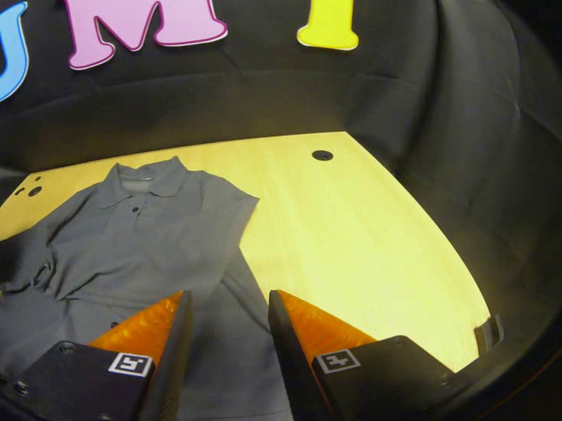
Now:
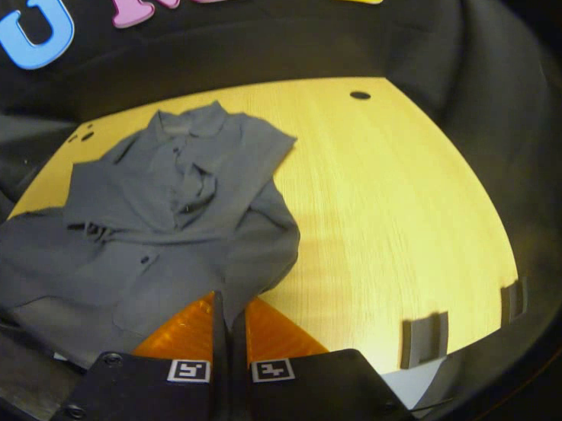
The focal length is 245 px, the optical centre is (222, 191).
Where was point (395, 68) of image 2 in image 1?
[357, 120]
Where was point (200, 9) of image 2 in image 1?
[163, 55]
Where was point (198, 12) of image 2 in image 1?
[160, 58]
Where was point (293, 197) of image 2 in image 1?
[260, 266]
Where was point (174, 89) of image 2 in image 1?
[128, 144]
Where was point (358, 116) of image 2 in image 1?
[320, 176]
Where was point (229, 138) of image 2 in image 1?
[190, 198]
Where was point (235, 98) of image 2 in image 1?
[193, 156]
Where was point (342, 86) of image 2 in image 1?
[303, 144]
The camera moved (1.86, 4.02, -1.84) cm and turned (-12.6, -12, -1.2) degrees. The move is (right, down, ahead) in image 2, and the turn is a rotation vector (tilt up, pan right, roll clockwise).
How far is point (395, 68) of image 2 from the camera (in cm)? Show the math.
In image 1: (357, 120)
Lens distortion: too large to triangulate
Estimated depth ≈ 51.0 cm
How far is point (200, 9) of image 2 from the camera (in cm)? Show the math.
In image 1: (163, 55)
Lens distortion: too large to triangulate
Estimated depth ≈ 40.4 cm
